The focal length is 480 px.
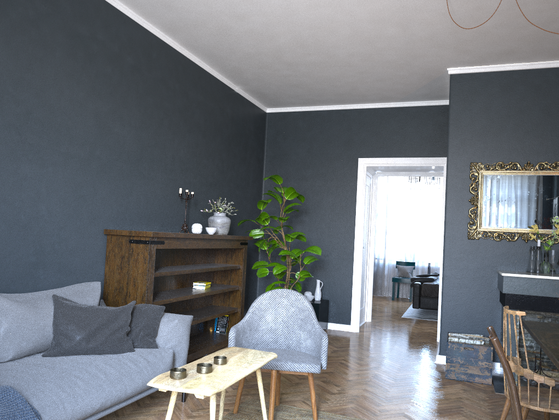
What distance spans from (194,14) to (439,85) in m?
2.93

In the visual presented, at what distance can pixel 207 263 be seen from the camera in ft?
17.5

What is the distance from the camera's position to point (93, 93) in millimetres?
3684

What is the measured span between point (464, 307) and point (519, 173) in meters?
1.41

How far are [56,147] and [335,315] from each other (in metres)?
4.22

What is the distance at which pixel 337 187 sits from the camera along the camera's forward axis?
6.51 metres

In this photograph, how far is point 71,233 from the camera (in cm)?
353

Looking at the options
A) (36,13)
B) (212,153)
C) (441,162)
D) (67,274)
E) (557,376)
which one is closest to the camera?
(36,13)

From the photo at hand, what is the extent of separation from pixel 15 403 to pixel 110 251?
1858mm

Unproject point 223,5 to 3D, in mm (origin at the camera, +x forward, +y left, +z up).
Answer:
(3864, 447, 1694)

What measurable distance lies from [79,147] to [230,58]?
208cm

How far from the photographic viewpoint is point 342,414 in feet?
10.8

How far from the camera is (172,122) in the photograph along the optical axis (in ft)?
15.4

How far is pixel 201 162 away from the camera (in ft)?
17.2

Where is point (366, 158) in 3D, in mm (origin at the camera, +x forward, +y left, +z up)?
(6364, -1138, 780)

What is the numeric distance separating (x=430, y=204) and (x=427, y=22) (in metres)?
6.95

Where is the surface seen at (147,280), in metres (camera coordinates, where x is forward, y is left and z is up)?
(3.70, 1.01, -0.48)

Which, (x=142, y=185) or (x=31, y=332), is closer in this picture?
(x=31, y=332)

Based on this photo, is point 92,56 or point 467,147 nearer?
point 92,56

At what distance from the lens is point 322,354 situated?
3.08 metres

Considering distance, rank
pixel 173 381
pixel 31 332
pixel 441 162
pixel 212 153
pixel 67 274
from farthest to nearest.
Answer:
pixel 441 162
pixel 212 153
pixel 67 274
pixel 31 332
pixel 173 381

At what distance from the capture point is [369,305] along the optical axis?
719 centimetres

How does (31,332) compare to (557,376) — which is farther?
(557,376)
